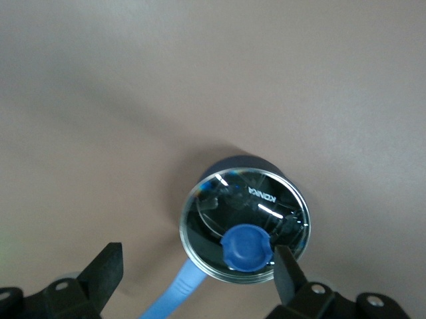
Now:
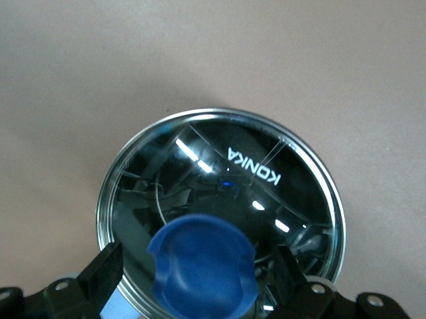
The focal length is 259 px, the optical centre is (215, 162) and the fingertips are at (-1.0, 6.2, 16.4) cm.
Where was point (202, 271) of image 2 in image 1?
[245, 249]
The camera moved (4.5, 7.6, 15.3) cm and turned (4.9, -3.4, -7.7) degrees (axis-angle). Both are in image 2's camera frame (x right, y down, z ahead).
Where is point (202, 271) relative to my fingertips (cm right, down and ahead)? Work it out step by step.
Match in image 1: (245, 249)
Lens distortion: small
Corrected for the turn = (245, 249) rotated by (-4.9, 3.4, 7.7) degrees = (248, 280)
Parallax in x = 248 - 202 = 46 px
Pixels from centre = 248 - 215 = 33 px
Depth = (focal length * move right - pixels from centre * move ahead) / parallax = (259 * 4.5 - 33 * 15.3) / 46 = (1165.5 - 504.9) / 46 = 660.6 / 46 = 14.4 cm
Right of the camera = (x - centre x) * depth / focal length = (202 - 215) * 14.4 / 259 = -0.7 cm
Down from the camera = (y - centre y) * depth / focal length = (271 - 162) * 14.4 / 259 = 6.1 cm
From the fingertips = (right, down, depth) - fingertips = (-0.7, 6.1, 14.4) - (-1.0, 6.2, 16.4) = (0.3, -0.1, -2.0) cm
Between the fingers? yes
